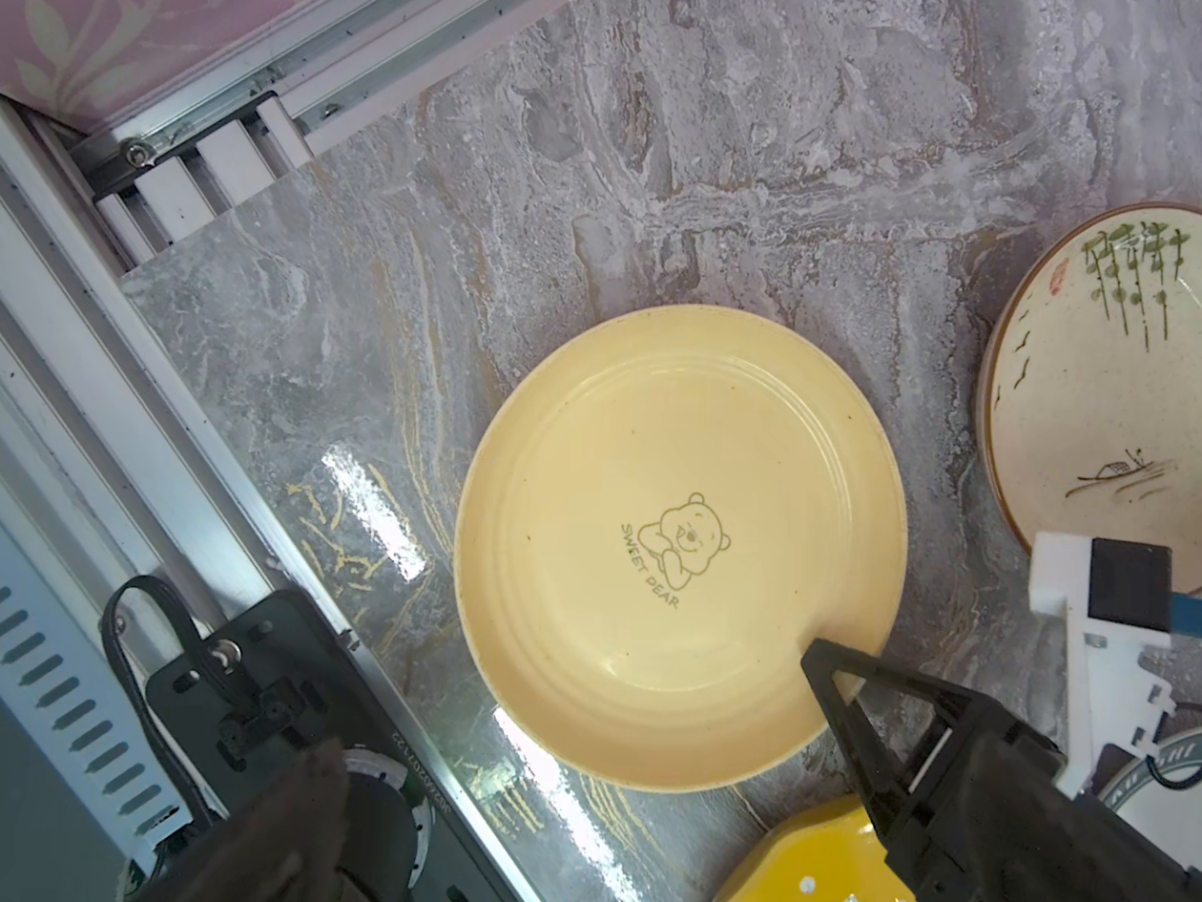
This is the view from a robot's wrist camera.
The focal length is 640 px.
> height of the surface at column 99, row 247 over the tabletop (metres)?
0.000 m
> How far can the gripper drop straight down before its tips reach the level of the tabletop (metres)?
0.208 m
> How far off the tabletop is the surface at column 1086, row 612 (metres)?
0.085 m
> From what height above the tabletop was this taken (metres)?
0.297 m
